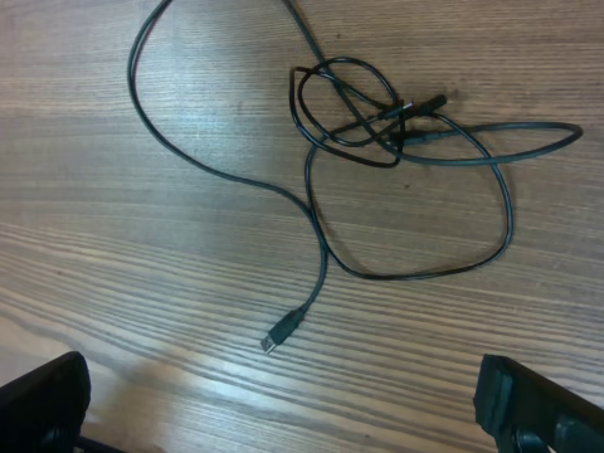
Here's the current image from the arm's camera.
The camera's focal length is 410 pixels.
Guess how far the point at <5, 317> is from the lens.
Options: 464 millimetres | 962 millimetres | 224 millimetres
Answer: 464 millimetres
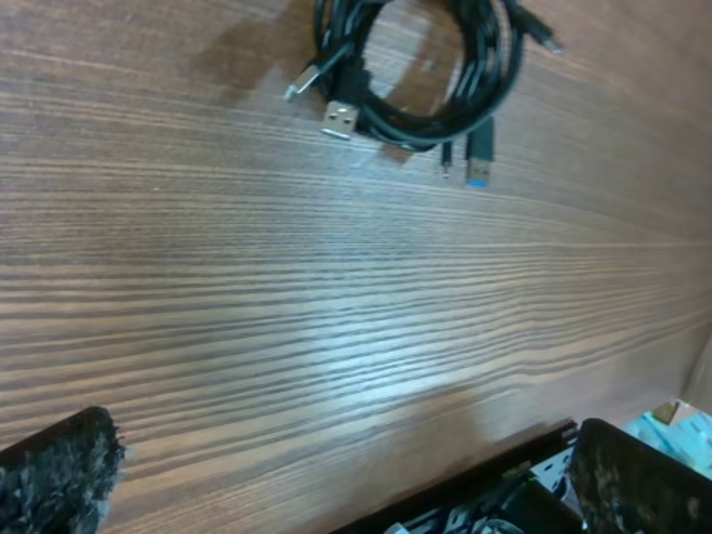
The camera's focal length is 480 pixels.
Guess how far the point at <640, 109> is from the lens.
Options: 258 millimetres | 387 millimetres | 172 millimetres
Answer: 387 millimetres
